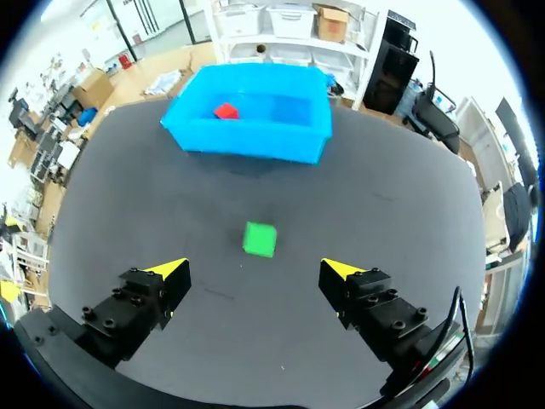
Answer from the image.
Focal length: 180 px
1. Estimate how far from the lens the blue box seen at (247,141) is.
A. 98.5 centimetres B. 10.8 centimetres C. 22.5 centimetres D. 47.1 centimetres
C
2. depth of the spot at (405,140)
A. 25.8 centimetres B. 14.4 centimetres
A
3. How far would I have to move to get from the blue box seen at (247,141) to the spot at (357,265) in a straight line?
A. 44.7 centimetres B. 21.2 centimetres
B
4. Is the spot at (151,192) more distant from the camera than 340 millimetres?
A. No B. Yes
A
